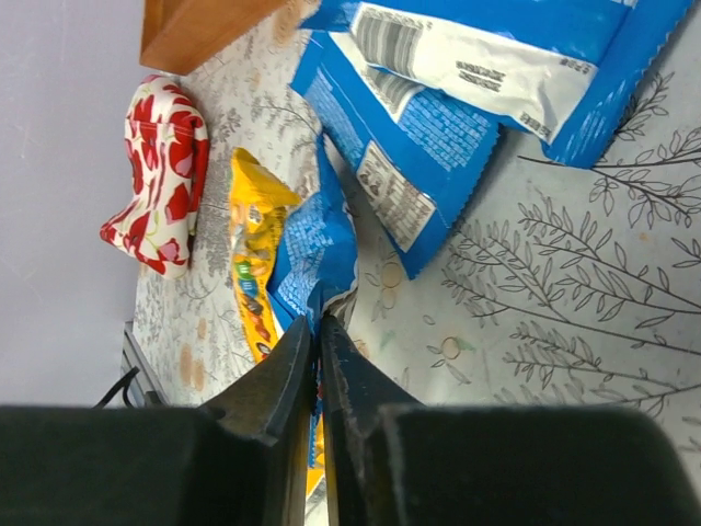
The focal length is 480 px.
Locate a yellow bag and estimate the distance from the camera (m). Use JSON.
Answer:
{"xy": [252, 252], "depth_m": 0.220}

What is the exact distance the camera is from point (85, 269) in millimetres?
641

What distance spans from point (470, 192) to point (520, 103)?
0.03 meters

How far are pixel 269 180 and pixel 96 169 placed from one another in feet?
1.67

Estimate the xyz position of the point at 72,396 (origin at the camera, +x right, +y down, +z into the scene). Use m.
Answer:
(-0.411, 0.197, 0.669)

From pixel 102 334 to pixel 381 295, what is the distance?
24.08 inches

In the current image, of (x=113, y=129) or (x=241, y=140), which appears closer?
(x=241, y=140)

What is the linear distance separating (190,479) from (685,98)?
0.14 meters

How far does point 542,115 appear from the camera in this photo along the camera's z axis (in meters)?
0.13

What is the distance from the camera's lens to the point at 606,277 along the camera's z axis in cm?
13.0

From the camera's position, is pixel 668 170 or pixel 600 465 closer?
pixel 600 465

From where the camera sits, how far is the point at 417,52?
0.15 metres

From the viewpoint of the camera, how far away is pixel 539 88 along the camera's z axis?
13.3cm

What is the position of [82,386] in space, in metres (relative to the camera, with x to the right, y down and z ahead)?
(-0.399, 0.183, 0.674)

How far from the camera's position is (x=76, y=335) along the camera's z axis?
25.72 inches

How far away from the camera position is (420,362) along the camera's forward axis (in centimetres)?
18.4

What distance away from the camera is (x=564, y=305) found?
0.14 metres

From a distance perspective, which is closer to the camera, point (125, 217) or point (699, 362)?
point (699, 362)
